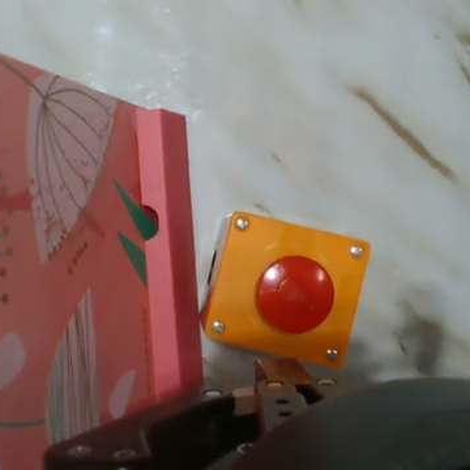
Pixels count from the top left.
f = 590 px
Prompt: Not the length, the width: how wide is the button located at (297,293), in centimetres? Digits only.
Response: 3.8

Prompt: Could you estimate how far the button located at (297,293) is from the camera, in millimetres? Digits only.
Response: 303

